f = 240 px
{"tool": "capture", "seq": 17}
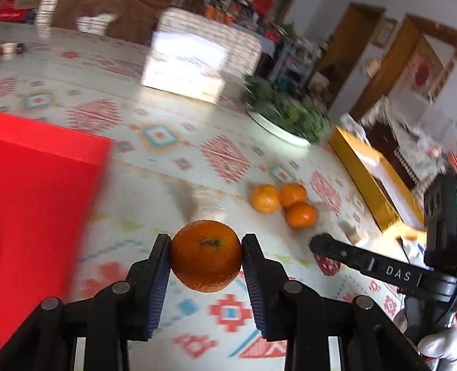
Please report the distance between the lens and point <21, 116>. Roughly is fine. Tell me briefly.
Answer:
207mm, roughly.
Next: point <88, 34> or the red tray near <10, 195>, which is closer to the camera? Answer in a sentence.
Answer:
The red tray near <10, 195> is nearer.
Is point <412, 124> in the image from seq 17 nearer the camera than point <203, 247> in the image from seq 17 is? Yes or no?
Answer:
no
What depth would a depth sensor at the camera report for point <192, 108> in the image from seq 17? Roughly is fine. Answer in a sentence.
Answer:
It's 389mm away.
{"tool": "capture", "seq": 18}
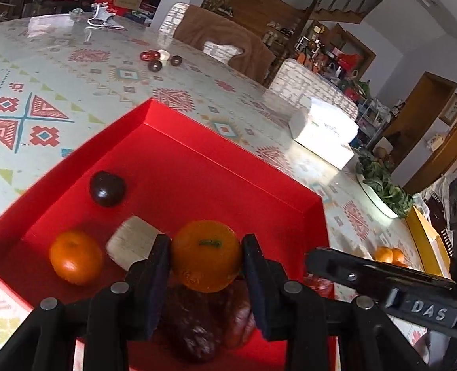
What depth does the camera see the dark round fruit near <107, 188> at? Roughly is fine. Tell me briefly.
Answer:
Approximately 157mm.
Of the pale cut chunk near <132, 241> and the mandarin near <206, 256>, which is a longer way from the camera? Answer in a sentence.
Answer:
The pale cut chunk sits farther back.
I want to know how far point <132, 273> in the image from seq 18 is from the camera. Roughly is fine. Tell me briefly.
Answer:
About 89mm.
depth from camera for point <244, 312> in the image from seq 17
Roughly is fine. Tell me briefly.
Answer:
Roughly 178mm from the viewpoint.
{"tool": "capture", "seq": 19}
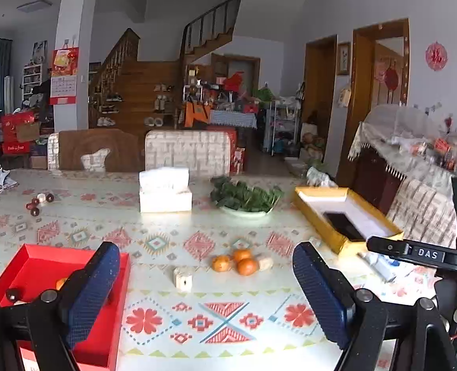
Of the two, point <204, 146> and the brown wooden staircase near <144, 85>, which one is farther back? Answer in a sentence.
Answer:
I'd go with the brown wooden staircase near <144, 85>.
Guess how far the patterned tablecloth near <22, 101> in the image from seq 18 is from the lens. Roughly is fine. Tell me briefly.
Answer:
Somewhere near 187mm.
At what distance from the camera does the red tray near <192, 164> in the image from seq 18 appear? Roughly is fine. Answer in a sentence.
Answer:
It's about 257mm away.
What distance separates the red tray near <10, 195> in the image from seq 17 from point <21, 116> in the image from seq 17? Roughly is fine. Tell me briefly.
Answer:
~133mm
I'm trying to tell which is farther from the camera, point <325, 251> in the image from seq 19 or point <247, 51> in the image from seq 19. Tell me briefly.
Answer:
Probably point <247, 51> in the image from seq 19.
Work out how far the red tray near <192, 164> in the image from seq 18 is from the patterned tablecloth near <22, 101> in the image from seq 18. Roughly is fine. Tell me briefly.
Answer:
About 215mm.
